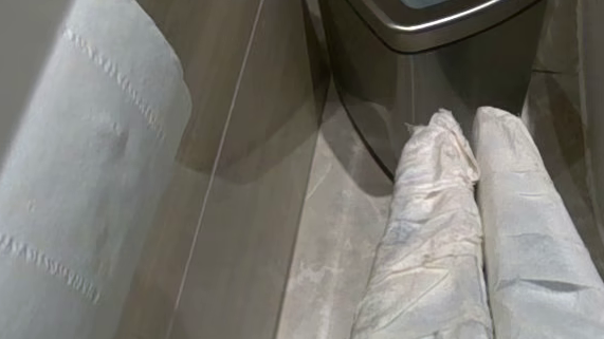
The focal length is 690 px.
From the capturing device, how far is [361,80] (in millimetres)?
683

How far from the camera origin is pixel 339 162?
0.845m

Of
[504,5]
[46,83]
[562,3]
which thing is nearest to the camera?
[46,83]

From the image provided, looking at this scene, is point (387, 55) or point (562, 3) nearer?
point (387, 55)

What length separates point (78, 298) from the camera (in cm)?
18.3

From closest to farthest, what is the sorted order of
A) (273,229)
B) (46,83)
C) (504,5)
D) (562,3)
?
(46,83)
(504,5)
(273,229)
(562,3)

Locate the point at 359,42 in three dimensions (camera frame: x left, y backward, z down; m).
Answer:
(-0.055, -0.625, -0.116)

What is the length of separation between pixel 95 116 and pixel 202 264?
1.180 feet

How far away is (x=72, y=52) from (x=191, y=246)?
34.4 centimetres

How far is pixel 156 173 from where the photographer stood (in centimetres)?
21.5

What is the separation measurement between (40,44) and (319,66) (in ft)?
2.236

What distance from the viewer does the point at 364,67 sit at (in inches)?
25.45

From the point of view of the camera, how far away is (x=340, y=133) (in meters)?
0.865

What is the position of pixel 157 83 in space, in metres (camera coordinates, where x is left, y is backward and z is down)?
(0.040, -0.204, -0.025)

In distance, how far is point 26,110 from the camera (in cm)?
16.6

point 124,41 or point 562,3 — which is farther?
point 562,3

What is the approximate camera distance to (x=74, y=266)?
0.181m

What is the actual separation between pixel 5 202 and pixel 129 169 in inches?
1.66

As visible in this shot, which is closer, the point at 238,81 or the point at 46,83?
the point at 46,83

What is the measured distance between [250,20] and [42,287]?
438 mm

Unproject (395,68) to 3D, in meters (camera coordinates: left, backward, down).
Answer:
(-0.084, -0.600, -0.090)

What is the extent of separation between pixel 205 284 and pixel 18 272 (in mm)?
382

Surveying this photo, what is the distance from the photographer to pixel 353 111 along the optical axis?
0.767m
